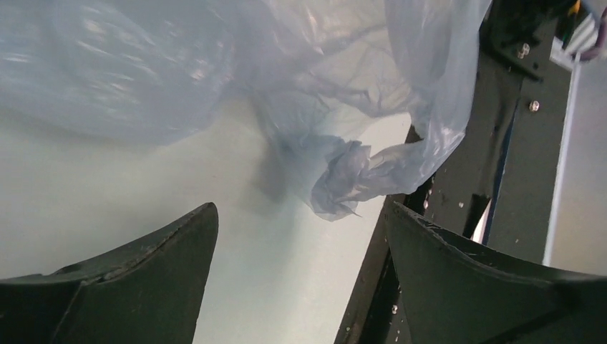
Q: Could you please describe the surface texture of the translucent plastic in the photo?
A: The translucent plastic looks thin and crinkled, with many creases and folds.
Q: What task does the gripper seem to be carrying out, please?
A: It seems to be handling a thin plastic bag, either picking it up or putting it down.
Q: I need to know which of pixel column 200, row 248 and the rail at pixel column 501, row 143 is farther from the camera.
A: the rail at pixel column 501, row 143
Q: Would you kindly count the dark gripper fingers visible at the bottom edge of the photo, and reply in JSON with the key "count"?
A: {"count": 2}
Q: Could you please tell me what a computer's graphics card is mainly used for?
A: A graphics card is mainly used to render images and video for display on a screen.
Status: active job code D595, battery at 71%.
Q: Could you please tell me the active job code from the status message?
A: The active job code is D595.
